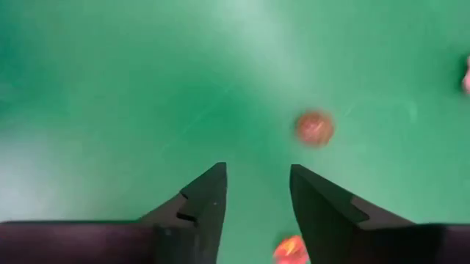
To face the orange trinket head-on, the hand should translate 4 centimeters right and 0 centimeters up.
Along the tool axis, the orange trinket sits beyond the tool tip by 6 centimeters.
